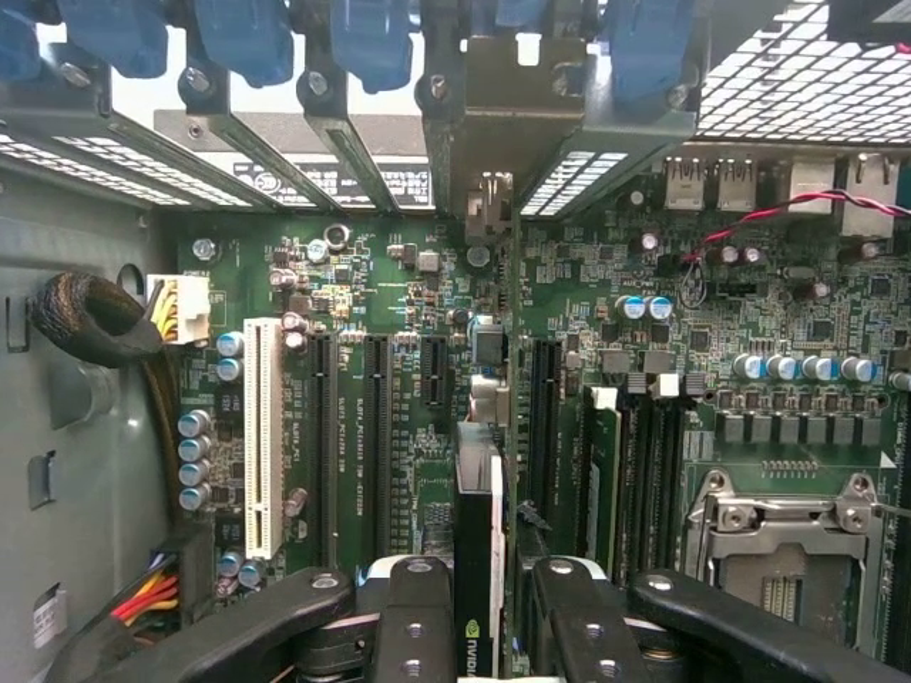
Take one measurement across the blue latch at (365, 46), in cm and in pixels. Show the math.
Actual size ≈ 1.2 cm
Edge pixels: (332, 46), (412, 46)
Size in pixels = 412 − 332 = 80 px
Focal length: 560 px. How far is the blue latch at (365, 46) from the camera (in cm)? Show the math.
Depth = focal length × actual size / size in pixels = 560 × 1.2 / 80 = 8.4 cm
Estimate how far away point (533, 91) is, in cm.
9.3
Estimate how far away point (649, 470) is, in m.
0.209
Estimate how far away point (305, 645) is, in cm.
9.1
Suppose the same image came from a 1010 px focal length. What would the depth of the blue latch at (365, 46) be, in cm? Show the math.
Depth = focal length × actual size / size in pixels = 1010 × 1.2 / 80 = 15.2 cm
